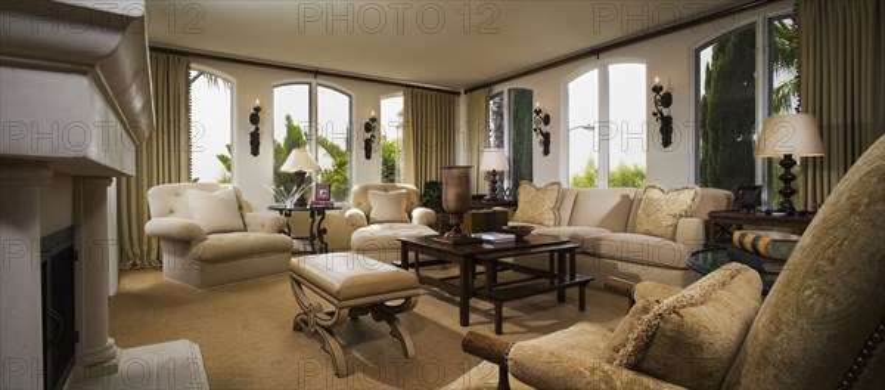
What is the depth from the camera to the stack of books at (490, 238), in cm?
318.6
